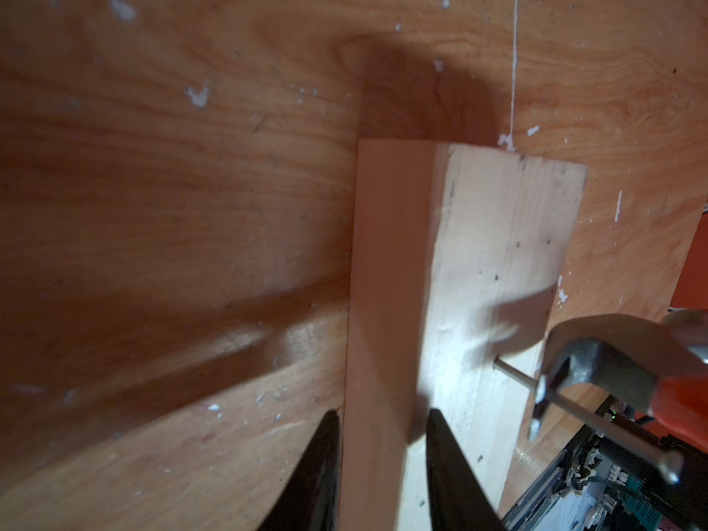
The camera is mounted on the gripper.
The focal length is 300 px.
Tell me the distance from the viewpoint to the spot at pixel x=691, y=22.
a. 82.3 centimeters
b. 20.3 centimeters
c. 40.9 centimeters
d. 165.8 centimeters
b
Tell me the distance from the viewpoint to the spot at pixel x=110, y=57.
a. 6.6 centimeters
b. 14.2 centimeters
a
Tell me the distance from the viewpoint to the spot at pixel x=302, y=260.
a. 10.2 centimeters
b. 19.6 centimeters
a
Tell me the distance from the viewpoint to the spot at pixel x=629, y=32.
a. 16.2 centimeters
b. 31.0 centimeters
a
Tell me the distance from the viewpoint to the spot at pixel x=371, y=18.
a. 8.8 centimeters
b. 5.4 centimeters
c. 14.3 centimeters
a
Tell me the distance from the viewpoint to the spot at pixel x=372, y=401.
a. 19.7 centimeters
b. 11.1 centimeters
b
